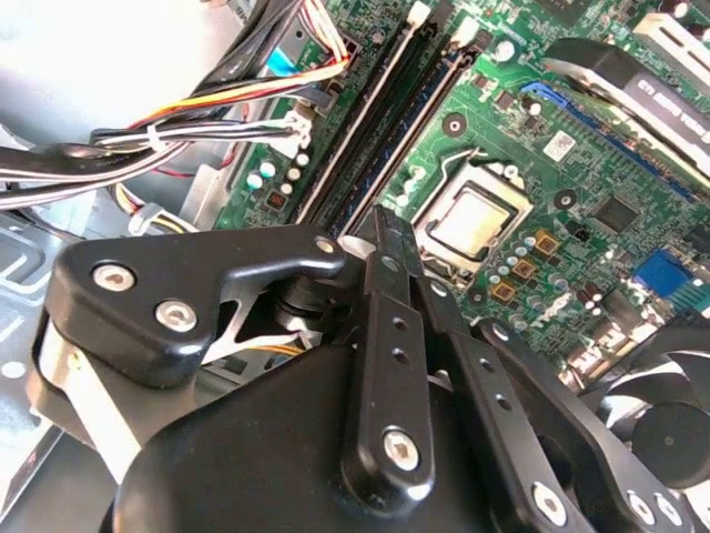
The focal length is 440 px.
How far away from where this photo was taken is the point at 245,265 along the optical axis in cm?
9.5

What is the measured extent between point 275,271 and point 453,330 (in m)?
0.04

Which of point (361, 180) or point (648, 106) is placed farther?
point (361, 180)

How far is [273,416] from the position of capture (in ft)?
0.23

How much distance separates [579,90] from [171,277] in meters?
0.16

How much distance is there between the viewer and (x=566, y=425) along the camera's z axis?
98 millimetres

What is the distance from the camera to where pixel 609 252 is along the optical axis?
0.826 ft

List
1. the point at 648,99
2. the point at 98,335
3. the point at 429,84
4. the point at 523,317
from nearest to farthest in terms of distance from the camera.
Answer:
1. the point at 98,335
2. the point at 648,99
3. the point at 429,84
4. the point at 523,317

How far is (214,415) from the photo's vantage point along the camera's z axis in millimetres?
65

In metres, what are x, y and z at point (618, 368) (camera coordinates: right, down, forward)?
(0.139, 0.055, 0.229)

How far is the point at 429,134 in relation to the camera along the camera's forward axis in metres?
0.22

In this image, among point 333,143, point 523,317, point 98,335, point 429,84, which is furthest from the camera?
point 523,317

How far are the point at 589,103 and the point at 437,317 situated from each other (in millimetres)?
108

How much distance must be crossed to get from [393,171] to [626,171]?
122mm

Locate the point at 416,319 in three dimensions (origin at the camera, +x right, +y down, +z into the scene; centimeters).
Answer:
(1.4, 1.3, 10.0)

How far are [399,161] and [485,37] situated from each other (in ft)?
0.22

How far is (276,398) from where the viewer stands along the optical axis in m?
0.07

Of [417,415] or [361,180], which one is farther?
[361,180]

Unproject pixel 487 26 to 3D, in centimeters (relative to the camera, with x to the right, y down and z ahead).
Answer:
(6.0, -10.6, 19.4)

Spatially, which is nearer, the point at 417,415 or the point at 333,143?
the point at 417,415

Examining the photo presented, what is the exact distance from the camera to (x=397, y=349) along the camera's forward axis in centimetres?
8.7

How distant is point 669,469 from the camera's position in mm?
184

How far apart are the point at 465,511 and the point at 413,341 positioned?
1.30 inches
